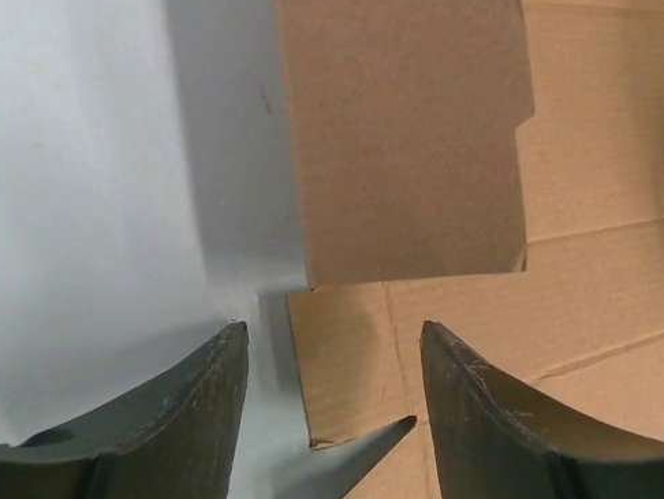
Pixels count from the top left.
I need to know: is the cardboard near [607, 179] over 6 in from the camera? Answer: yes
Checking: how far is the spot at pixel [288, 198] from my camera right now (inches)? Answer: 6.2 in
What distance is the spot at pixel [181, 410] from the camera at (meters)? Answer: 0.087 m
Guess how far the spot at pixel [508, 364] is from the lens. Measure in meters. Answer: 0.187 m
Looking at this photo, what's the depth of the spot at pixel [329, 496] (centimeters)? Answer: 16.0 cm
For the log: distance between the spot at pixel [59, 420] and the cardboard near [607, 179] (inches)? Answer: 8.2 in
